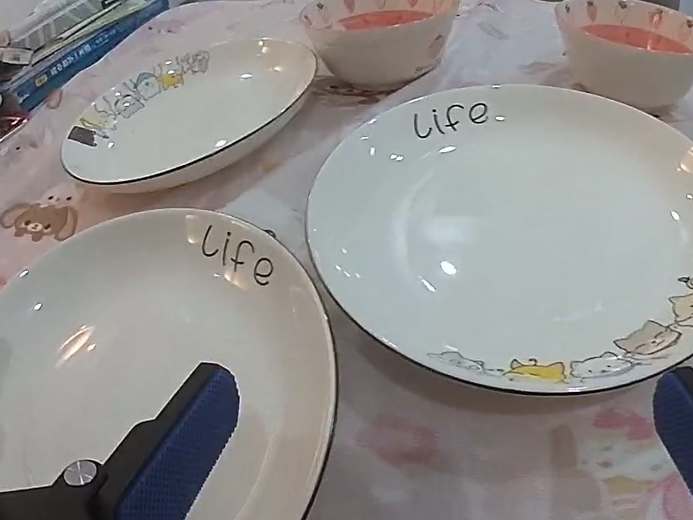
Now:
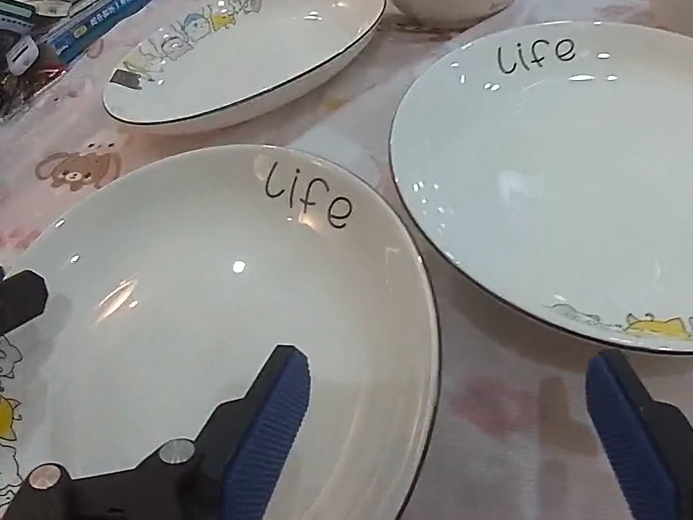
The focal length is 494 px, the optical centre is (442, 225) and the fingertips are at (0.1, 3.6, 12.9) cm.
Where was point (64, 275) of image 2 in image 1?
[27, 320]
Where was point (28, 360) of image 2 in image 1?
out of view
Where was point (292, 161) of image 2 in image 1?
[224, 224]
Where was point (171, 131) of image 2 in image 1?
[122, 189]
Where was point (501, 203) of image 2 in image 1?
[408, 263]
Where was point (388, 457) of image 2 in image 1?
[293, 478]
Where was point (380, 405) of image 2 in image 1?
[291, 436]
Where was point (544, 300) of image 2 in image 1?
[432, 348]
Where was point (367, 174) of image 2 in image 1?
[290, 236]
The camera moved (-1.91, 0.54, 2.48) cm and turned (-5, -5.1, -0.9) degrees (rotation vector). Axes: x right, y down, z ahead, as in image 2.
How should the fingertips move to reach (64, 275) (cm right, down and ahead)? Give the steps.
In image 1: (27, 320)
Lens distortion: too large to triangulate
Estimated depth: about 17.1 cm
Right of the camera: about -16.8 cm
Down from the camera: about 2.2 cm
Offset = (right, down, depth) - fingertips = (-16.8, 2.2, 17.1) - (0.1, 3.6, 12.9) = (-16.9, -1.4, 4.2) cm
Is that point where the fingertips would close? no
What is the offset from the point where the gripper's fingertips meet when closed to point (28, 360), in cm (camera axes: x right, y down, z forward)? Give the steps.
In image 1: out of view, so can't triangulate
Estimated depth: about 14.9 cm
Right of the camera: about -17.7 cm
Down from the camera: about 5.7 cm
Offset = (right, down, depth) - fingertips = (-17.7, 5.7, 14.9) - (0.1, 3.6, 12.9) = (-17.8, 2.1, 2.0) cm
Is that point where the fingertips would close? no
